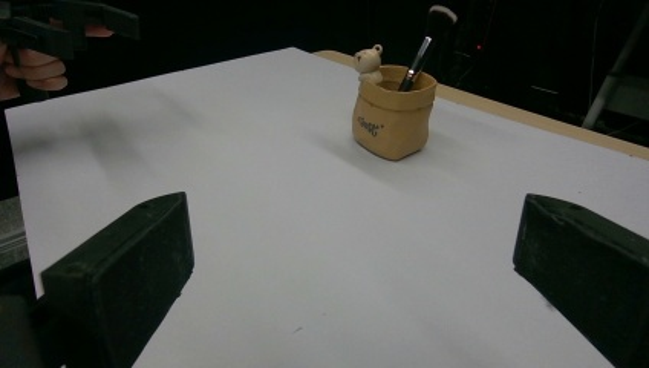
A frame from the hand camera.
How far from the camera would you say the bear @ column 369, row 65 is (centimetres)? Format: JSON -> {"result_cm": 32.4}
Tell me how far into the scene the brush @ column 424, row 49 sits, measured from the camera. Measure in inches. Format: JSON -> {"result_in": 13.3}
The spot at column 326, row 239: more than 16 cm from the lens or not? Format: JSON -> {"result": true}
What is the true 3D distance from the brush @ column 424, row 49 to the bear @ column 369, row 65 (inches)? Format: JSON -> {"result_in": 2.5}
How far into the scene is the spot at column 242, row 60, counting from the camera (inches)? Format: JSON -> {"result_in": 25.3}
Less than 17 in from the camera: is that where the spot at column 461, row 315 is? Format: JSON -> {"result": true}
